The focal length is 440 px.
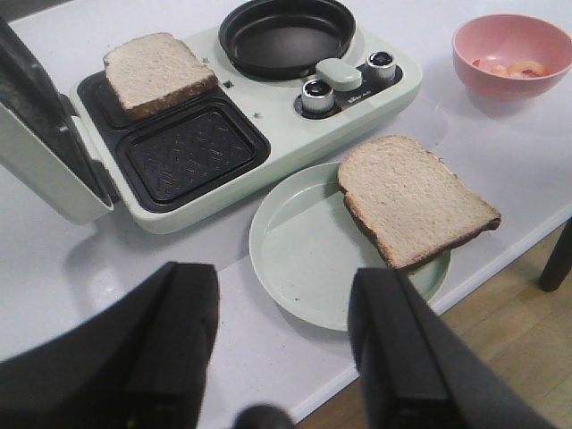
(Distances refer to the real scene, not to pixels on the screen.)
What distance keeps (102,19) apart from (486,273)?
2.296 ft

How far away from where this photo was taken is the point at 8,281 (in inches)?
16.99

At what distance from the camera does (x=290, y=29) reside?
1.893ft

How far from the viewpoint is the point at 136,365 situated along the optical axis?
80 mm

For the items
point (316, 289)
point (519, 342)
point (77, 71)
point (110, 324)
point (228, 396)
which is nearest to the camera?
point (110, 324)

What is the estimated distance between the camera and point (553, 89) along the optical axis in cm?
54.4

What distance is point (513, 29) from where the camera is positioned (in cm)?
55.5

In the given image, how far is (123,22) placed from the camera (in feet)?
2.39

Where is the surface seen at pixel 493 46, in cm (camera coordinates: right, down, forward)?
(26.6, -19.1, 56.7)

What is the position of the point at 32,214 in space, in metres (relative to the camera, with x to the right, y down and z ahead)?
(-0.278, 0.021, 0.483)

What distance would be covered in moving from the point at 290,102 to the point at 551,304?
108.4cm

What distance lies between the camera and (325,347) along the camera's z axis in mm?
367

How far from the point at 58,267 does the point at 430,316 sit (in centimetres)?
43.2

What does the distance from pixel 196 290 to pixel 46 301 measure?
1.252 ft

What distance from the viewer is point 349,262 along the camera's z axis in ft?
1.35

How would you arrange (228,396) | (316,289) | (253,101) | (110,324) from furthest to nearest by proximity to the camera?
(253,101), (316,289), (228,396), (110,324)

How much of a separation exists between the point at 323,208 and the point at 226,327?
0.15 metres

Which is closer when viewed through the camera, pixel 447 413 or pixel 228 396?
pixel 447 413

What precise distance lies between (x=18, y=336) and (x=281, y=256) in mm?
246

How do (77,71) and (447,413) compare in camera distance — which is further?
(77,71)

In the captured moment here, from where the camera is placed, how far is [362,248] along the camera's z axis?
42.0 centimetres

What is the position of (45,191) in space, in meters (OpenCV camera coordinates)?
(-0.169, -0.002, 0.309)

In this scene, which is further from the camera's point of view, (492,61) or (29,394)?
(492,61)
